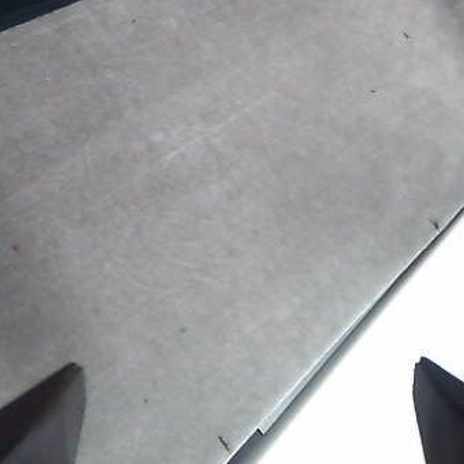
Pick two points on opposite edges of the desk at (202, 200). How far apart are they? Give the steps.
True span ≈ 25.3 cm
Opposite edges: (19, 27), (343, 333)
Span in pixels = √((343 − 19)² + (333 − 27)²) = 446 px
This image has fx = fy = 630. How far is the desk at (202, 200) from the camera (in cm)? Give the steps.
Distance from the camera = focal length × true span ÷ span in pixels = 630 × 25.3 ÷ 446 = 35.7 cm
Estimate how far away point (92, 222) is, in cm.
32.9
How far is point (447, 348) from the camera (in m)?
0.410
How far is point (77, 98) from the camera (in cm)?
35.0
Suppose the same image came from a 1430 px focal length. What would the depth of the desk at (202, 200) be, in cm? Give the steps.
Distance from the camera = focal length × true span ÷ span in pixels = 1430 × 25.3 ÷ 446 = 81.1 cm
